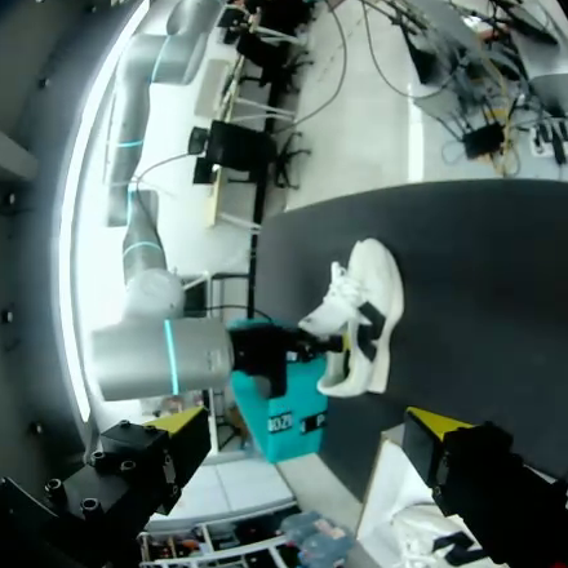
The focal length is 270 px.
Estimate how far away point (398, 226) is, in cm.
45.3
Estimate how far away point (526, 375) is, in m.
0.257
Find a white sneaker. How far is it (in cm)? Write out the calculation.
Position in the image: (363, 305)
Edge pixels: (333, 395), (369, 239)
Span in pixels = √((369 - 333)² + (395 - 239)²) = 160 px
True span ≈ 28.0 cm
Distance = focal length × true span / span in pixels = 270 × 28.0 / 160 = 47.2 cm
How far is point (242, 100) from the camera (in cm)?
232.1
